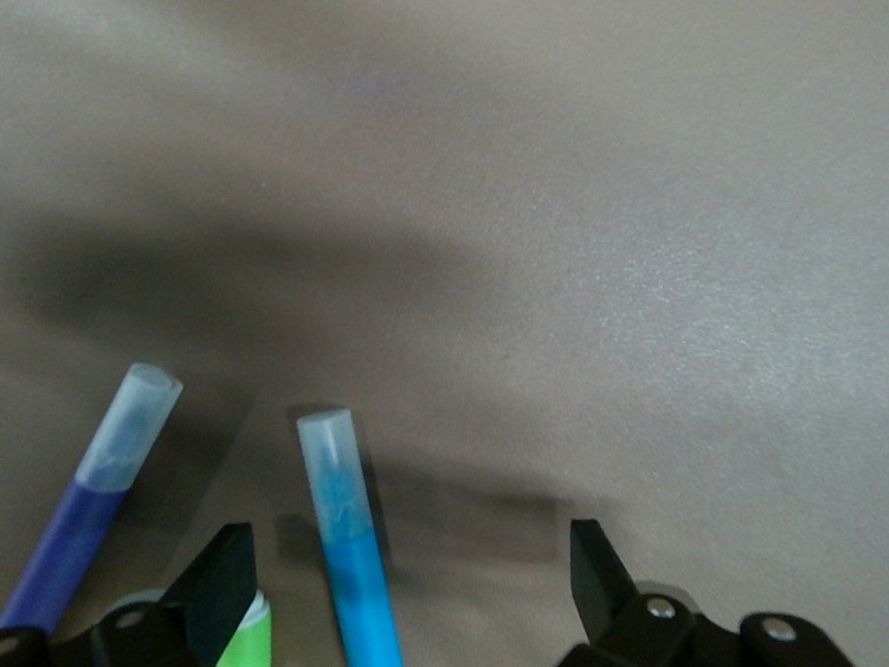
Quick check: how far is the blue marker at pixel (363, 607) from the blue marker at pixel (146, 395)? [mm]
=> 86
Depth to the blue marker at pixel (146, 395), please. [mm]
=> 153
